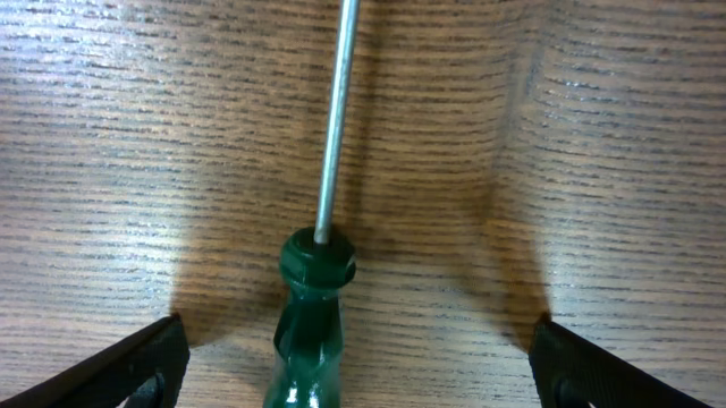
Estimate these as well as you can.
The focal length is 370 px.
Tell me the end-effector-frame translation to the green screwdriver at pixel (319, 251). Measure in cm. A rough figure will do. Say it as you would aloud. left by one centimetre, up by three centimetres and back by one centimetre
